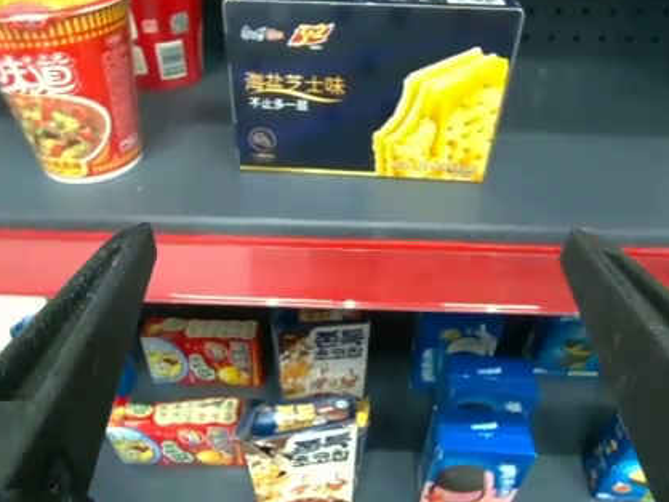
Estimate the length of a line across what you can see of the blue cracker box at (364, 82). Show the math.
Physical size ≈ 15.7 cm
Opposite edges: (229, 76), (504, 89)
Size in the image = √((504 - 229)² + (89 - 76)²) = 275 px
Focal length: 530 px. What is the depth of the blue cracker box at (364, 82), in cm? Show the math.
Depth = focal length × physical size / size in the image = 530 × 15.7 / 275 = 30.3 cm
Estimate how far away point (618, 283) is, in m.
0.106
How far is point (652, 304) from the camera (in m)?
0.102
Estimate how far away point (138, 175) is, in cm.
34.2
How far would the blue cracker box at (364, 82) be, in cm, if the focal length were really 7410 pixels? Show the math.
Depth = focal length × physical size / size in the image = 7410 × 15.7 / 275 = 423.0 cm
